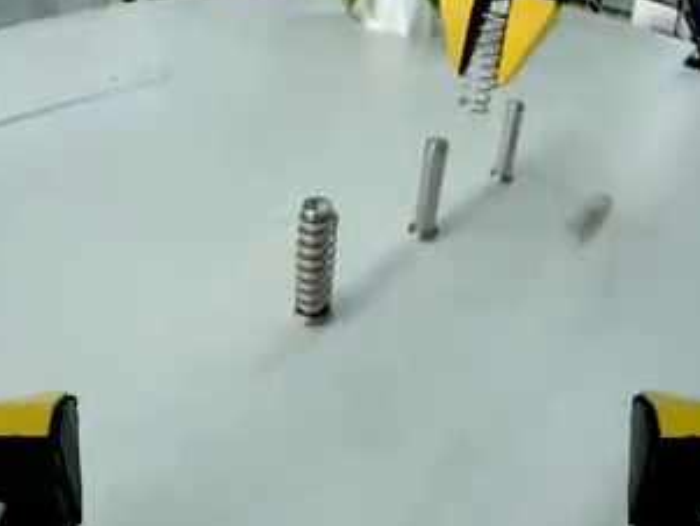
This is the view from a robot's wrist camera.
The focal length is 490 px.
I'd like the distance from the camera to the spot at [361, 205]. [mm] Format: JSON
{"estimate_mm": 300}
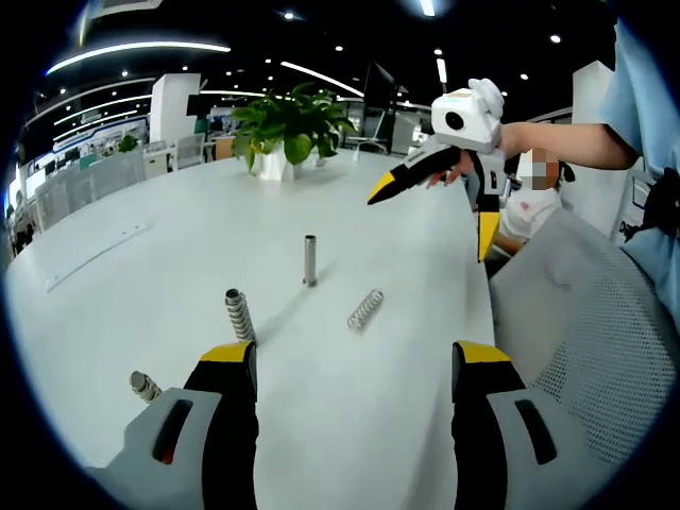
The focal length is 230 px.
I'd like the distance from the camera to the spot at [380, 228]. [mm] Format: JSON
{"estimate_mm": 404}
